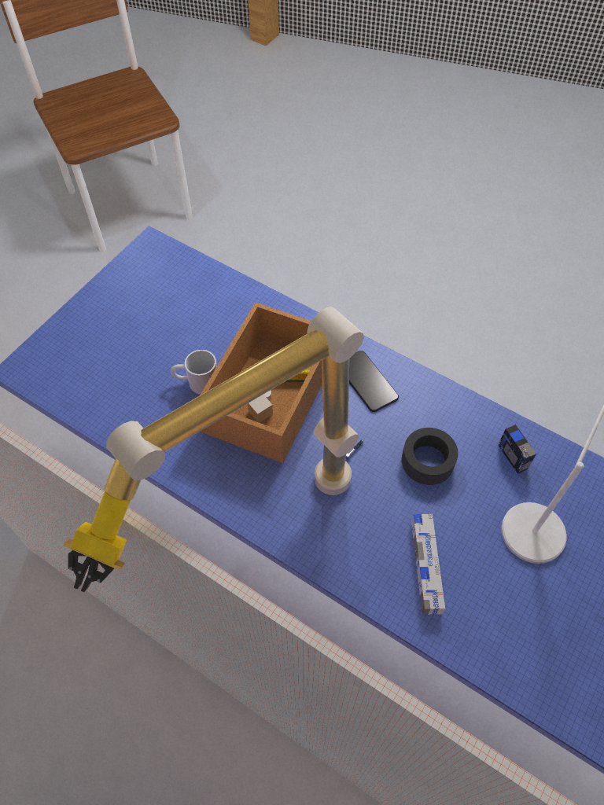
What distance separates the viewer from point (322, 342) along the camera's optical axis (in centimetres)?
109.7

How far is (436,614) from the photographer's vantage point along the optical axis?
1.42 m

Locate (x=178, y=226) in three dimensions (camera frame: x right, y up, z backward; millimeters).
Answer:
(-511, 725, -3016)

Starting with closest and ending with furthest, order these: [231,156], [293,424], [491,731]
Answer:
[293,424]
[491,731]
[231,156]

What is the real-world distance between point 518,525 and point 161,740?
3.812ft

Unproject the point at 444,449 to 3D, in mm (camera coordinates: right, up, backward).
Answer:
(309, -101, -1583)

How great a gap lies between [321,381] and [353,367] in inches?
3.63

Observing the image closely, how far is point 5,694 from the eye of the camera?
80.46 inches

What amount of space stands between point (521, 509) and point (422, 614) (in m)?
0.31

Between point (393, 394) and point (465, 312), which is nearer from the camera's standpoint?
point (393, 394)

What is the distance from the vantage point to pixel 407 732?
1.08 meters

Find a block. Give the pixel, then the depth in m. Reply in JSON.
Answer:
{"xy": [260, 408], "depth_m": 1.619}

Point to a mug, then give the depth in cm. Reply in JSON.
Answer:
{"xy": [197, 365], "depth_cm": 170.1}

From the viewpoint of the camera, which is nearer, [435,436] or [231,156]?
[435,436]

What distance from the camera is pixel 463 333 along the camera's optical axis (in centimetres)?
271.9

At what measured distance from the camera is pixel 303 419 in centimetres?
164.3

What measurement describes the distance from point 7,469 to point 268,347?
65.5cm

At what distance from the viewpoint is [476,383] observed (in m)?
2.60

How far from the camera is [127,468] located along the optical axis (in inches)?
41.06
